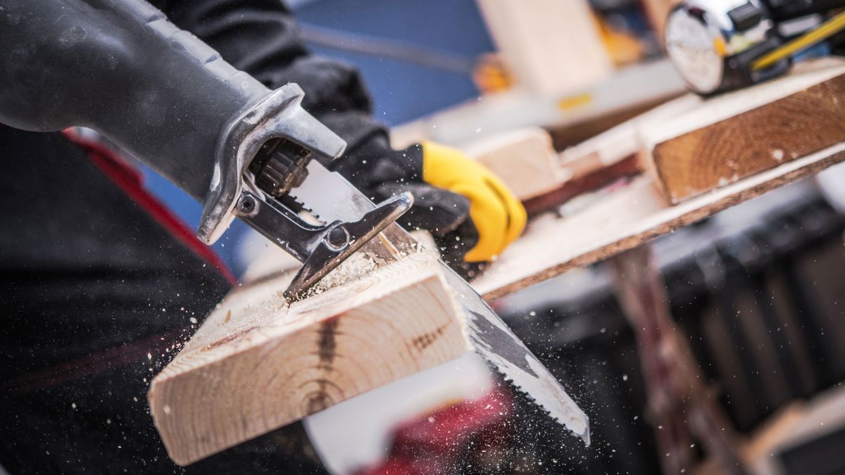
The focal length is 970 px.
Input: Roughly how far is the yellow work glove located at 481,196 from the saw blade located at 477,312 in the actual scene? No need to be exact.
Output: Around 13 cm.
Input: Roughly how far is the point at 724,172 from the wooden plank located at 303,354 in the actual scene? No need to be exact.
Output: Around 28 cm.
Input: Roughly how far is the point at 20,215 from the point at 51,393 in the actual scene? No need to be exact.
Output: Around 10 cm.
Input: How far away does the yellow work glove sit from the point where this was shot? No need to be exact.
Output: Around 55 cm.
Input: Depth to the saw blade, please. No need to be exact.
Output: Around 44 cm.
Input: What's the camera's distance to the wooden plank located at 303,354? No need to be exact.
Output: Around 39 cm.
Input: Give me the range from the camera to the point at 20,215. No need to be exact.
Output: Around 52 cm.
